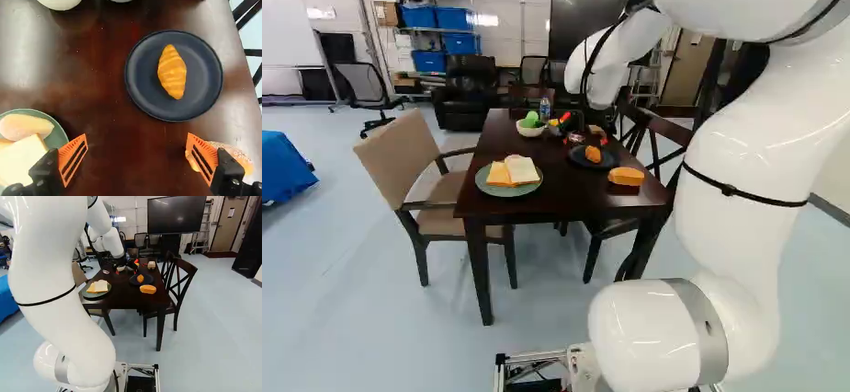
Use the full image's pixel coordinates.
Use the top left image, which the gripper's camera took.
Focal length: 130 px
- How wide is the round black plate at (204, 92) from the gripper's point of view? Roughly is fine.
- 26cm
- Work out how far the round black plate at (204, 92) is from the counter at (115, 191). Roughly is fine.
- 33cm
